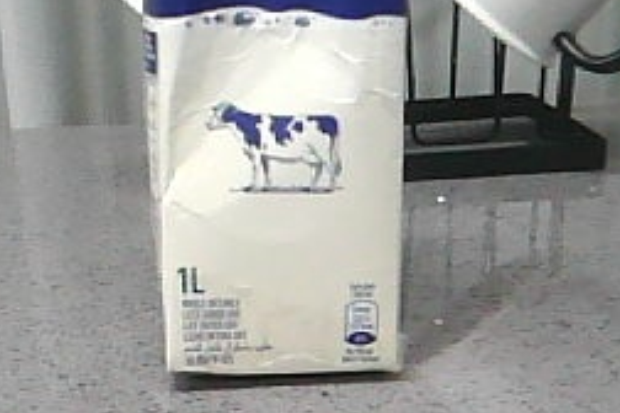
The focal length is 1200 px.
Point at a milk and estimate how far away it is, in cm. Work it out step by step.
Pixel: (279, 97)
Edge pixels: (148, 93), (402, 93)
Size in pixels = 402 - 148 = 254 px
Physical size ~ 7.2 cm
Depth = focal length * physical size / size in pixels = 1200 * 7.2 / 254 = 34.0 cm
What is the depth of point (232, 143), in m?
0.350
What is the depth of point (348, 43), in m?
0.339
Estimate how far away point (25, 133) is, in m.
0.758
